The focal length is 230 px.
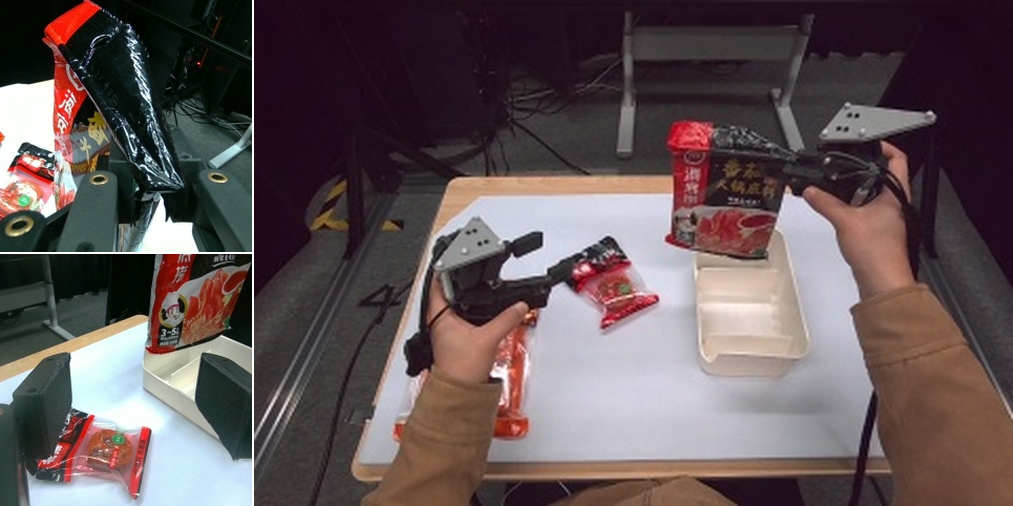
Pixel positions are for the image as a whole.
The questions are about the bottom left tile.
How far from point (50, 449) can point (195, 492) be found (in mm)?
256

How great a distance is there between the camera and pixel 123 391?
41.4 cm

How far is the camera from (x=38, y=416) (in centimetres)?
7.5

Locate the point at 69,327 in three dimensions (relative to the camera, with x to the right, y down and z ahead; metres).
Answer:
(-0.487, -0.449, 1.950)

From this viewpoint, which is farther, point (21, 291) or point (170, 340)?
point (21, 291)

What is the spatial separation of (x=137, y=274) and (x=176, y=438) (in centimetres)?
133.1

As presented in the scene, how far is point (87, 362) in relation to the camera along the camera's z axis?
47.5cm

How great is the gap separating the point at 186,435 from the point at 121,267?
1.354 metres

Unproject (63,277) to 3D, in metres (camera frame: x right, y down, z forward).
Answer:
(-0.629, -1.028, 2.256)

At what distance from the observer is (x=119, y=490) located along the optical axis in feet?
0.899

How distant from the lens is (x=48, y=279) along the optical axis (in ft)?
5.422

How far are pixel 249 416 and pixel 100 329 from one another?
0.592m

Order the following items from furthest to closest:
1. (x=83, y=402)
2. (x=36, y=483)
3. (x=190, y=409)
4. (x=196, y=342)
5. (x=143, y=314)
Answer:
(x=143, y=314)
(x=83, y=402)
(x=190, y=409)
(x=196, y=342)
(x=36, y=483)

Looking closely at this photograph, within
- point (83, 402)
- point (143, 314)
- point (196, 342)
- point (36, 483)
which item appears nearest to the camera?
point (36, 483)

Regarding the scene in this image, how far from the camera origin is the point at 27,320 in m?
2.044

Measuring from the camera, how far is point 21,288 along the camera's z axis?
5.337ft

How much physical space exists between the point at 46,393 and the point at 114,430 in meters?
0.254

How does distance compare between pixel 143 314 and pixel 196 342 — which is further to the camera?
pixel 143 314

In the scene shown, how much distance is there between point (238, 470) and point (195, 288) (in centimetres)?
24.3

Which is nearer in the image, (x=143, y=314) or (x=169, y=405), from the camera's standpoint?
(x=169, y=405)

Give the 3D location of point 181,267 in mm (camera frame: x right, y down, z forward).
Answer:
(57, -117, 236)

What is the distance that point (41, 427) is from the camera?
0.251 ft

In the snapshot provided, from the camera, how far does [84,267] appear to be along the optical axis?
2349mm
